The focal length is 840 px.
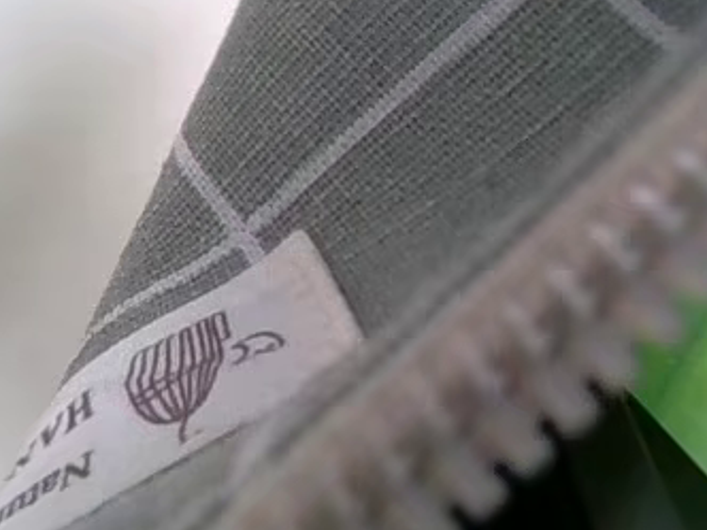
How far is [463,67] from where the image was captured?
6.5 centimetres

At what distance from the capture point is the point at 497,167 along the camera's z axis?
6.7 centimetres

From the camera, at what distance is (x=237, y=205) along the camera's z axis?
0.073m

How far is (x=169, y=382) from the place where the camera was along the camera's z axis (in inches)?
2.76

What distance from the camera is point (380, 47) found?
0.223 ft

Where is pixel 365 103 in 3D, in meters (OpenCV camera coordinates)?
(0.001, -0.013, 0.068)

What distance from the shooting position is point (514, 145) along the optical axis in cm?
6.7

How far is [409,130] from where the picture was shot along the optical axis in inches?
2.62

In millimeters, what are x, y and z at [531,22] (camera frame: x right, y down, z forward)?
(13, -18, 63)

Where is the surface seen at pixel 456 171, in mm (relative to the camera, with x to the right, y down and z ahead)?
(8, -8, 67)

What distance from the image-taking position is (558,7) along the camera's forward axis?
0.067 metres

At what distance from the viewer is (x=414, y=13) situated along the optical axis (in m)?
0.067
